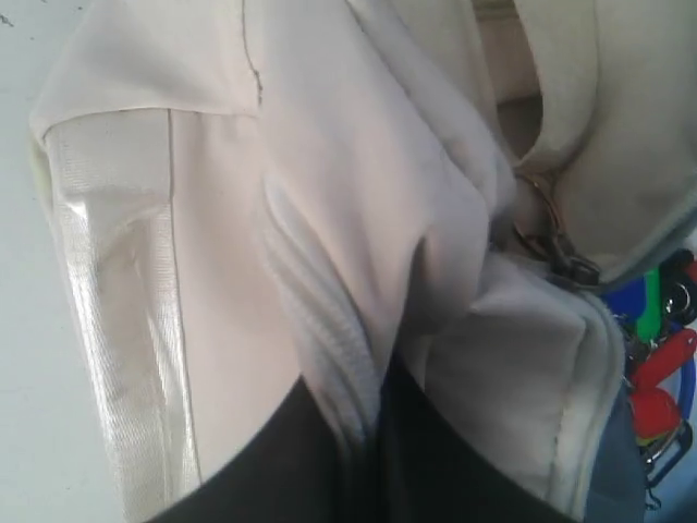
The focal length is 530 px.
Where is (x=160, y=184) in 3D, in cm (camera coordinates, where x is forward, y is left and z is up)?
(19.1, 6.6, 1.9)

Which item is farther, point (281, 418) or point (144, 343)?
point (144, 343)

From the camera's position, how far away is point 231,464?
72 millimetres

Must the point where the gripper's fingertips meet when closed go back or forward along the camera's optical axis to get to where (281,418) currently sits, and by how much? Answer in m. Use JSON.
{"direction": "back", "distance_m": 0.039}

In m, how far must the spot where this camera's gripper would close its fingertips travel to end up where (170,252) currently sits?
0.101

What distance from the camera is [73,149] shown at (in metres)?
0.189

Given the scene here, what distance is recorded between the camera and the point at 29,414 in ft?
0.685

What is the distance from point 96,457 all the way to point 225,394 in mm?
73

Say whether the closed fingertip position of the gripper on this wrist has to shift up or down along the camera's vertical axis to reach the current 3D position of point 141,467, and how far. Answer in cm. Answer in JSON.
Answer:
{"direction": "down", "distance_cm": 4.9}

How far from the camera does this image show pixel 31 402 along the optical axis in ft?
0.685

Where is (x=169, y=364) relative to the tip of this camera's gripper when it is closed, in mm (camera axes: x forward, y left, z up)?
(73, 65, -14)

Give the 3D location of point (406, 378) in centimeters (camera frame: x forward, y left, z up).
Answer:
(9.7, -1.1, -2.5)

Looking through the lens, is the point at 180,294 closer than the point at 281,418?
No

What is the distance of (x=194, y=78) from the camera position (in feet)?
0.601

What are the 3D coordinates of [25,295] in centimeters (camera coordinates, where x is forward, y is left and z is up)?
(20.6, 12.2, -2.2)

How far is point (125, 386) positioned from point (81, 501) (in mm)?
69

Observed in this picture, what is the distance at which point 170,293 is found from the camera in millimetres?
193

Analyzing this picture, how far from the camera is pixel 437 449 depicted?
3.02 inches

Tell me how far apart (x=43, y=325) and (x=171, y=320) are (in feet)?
0.188

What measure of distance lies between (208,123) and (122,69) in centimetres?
3.4

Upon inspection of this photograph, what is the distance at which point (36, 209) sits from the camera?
0.205 m

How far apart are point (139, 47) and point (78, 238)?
0.225 ft

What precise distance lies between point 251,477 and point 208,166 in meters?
0.142

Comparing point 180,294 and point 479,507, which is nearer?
point 479,507

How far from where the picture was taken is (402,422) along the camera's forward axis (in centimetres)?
8.4
